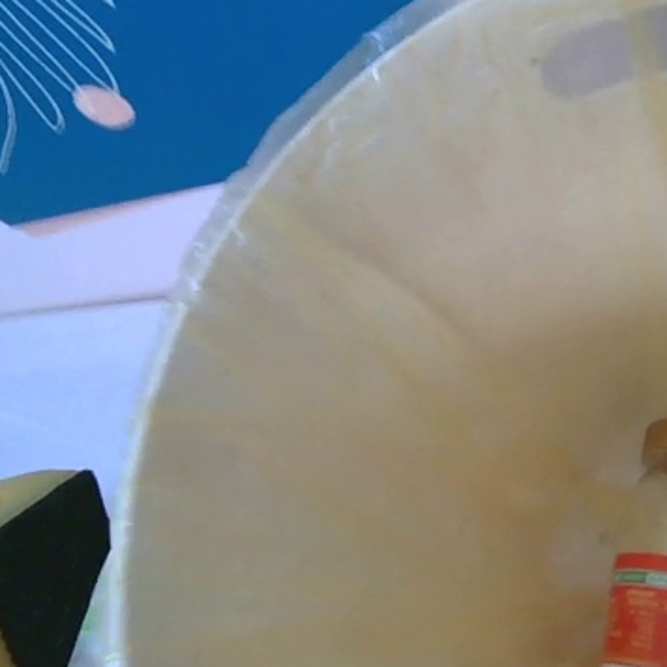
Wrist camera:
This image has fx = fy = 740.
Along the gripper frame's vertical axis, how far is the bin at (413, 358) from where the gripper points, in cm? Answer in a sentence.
The up/down move of the end effector in its own frame that lines it up with the bin at (413, 358) is 9.1 centimeters down.
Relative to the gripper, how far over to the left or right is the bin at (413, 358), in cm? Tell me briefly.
1.5 centimeters left to line up with the bin at (413, 358).
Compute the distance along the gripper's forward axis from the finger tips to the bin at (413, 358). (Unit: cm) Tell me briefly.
The bin at (413, 358): 16.1 centimeters.
